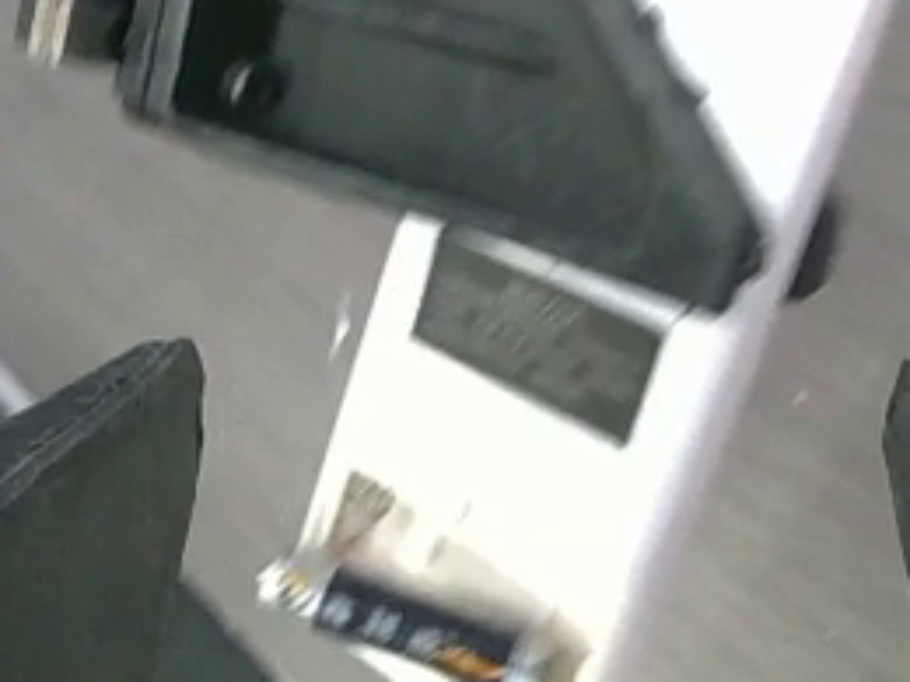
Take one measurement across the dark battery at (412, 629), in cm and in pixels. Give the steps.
Physical size ≈ 4.5 cm
Edges: (260, 578), (552, 676)
Size in pixels = √((552 − 260)² + (676 − 578)²) = 308 px
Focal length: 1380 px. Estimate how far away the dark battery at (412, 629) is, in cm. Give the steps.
Distance = focal length × physical size ÷ size in pixels = 1380 × 4.5 ÷ 308 = 20.2 cm
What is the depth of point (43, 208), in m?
0.565
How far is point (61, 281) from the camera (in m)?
0.546
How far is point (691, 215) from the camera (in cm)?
15.9
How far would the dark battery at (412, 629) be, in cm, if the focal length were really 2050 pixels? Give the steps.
Distance = focal length × physical size ÷ size in pixels = 2050 × 4.5 ÷ 308 = 30.0 cm
